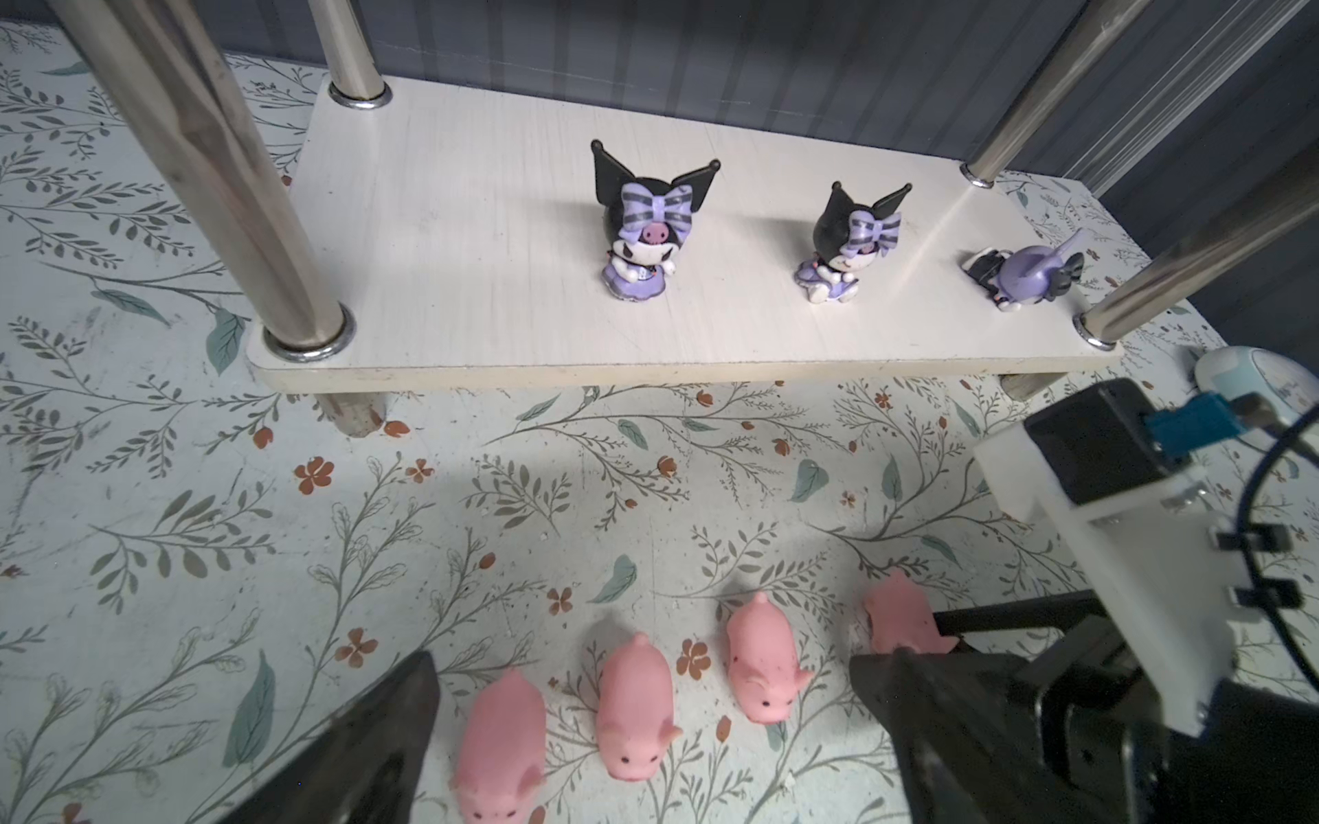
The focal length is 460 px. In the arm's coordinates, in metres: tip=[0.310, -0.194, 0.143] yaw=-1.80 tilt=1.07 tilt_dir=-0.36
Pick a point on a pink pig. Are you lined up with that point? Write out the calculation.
Pink pig: at (634, 719)
Spot straight below the gripper: (593, 712)
Offset right in the picture ≈ 0.016 m
Offset up in the picture ≈ -0.002 m
Picture right, in the arm's axes = (cos(yaw), sin(yaw)) = (cos(-1.80), sin(-1.80)) = (-0.227, -0.974)
Picture up, in the arm's axes = (-sin(yaw), cos(yaw)) = (0.974, -0.227)
Move = offset right × picture right + offset up × picture up = 0.016 × (-0.227, -0.974) + (-0.002) × (0.974, -0.227) = (-0.006, -0.015) m
Goal = tip + move = (0.310, -0.194) + (-0.006, -0.015) = (0.304, -0.209) m
Length of the move = √((-0.006)² + (-0.015)²) = 0.016 m
Lined up (within 0.02 m)? 0.016 < 0.02, so yes
